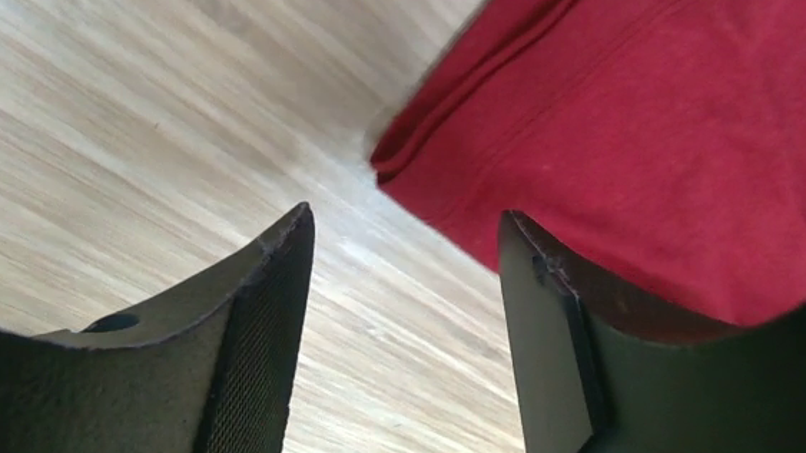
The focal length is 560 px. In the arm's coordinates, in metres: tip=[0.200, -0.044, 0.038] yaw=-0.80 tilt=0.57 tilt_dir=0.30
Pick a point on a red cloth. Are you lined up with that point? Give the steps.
Red cloth: pixel (660, 92)
Spot straight below the gripper: (387, 185)
Gap right in the picture ≈ 0.090 m
Gap up in the picture ≈ 0.024 m
Picture right, in the arm's axes = (cos(yaw), sin(yaw)) = (cos(-0.80), sin(-0.80)) = (0.697, -0.717)
Picture up, in the arm's axes = (-sin(yaw), cos(yaw)) = (0.717, 0.697)
Move = gap right × picture right + gap up × picture up = 0.090 × (0.697, -0.717) + 0.024 × (0.717, 0.697) = (0.080, -0.048) m
Goal = tip + move = (0.200, -0.044) + (0.080, -0.048) = (0.280, -0.092) m
Length of the move = √(0.080² + (-0.048)²) = 0.093 m
Lined up (within 0.02 m)? 0.093 ≥ 0.02, so no
